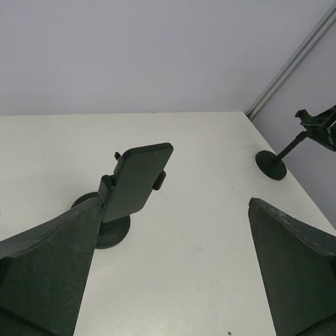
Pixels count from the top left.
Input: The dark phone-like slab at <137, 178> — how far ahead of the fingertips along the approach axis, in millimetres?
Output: Roughly 133 mm.
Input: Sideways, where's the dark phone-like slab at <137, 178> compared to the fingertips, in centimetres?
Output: Left 4.9 cm.
